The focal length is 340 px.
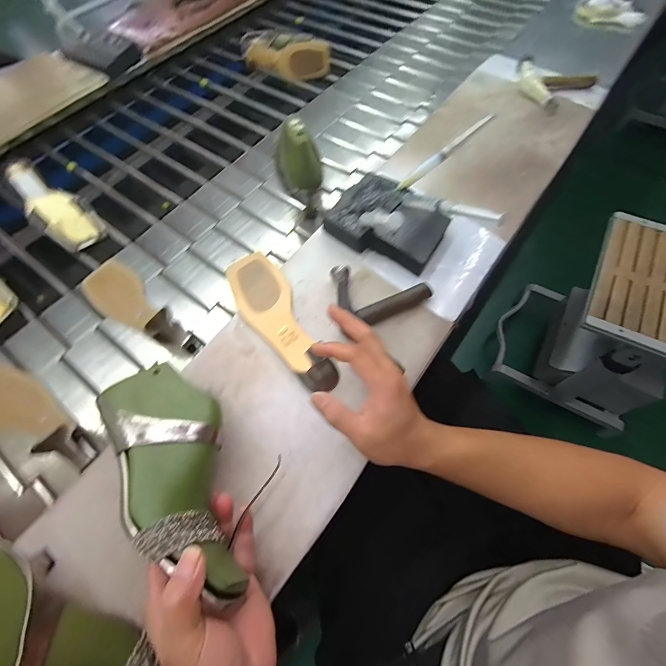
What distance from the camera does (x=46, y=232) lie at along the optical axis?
0.581m

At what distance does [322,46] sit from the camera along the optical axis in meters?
0.792

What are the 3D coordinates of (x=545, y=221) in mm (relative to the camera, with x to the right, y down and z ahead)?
(650, -342, 1039)

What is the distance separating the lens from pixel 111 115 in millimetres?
801

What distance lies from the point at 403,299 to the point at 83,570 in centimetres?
45.6

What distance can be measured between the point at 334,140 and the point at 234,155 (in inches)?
8.56

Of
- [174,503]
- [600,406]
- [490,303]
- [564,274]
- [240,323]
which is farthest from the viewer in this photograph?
[490,303]

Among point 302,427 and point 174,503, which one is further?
point 302,427

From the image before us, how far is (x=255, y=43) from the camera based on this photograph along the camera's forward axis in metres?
0.830

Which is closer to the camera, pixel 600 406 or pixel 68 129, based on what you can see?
pixel 68 129

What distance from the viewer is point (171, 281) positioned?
0.571 m

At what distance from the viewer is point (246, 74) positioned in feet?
2.874

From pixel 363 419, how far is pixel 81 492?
31.5 centimetres

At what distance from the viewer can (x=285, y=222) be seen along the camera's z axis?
0.625m

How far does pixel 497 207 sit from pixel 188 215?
55.9 centimetres

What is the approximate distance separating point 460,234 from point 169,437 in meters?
0.470

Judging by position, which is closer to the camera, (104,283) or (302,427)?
(302,427)

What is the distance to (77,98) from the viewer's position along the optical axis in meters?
0.778

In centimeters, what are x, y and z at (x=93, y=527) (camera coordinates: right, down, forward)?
(-24.9, 20.2, 35.2)

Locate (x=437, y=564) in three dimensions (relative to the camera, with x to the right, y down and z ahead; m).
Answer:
(0.143, 0.317, 0.465)

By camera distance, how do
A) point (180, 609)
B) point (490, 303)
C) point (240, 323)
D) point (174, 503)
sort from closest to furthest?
1. point (180, 609)
2. point (174, 503)
3. point (240, 323)
4. point (490, 303)

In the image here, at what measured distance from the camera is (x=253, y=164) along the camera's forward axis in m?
0.706

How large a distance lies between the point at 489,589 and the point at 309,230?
565mm
